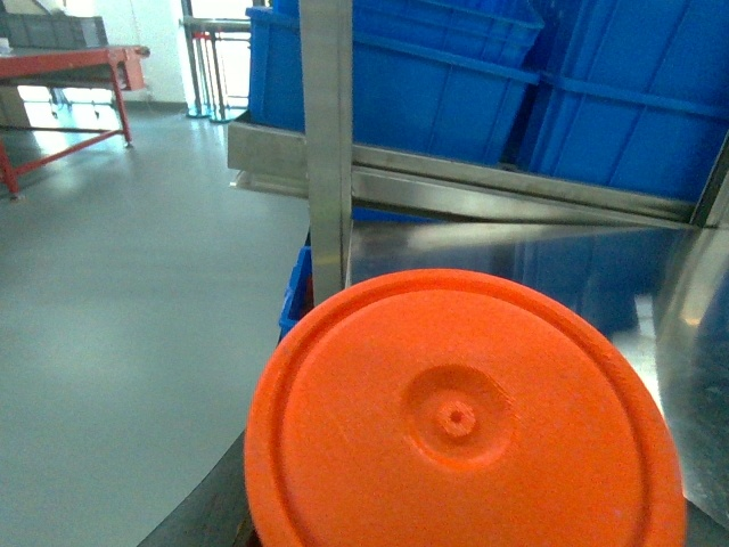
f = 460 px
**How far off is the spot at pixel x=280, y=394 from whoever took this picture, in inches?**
2.6 in.

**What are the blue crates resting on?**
The blue crates are on a metal shelf.

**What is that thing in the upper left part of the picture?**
It is a red table or workbench.

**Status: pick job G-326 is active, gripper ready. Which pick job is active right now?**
The active pick job is G-326.

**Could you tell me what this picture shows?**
A round orange lid-like object is close to the camera in front of a metal frame, with blue plastic crates and a grey floor behind it.

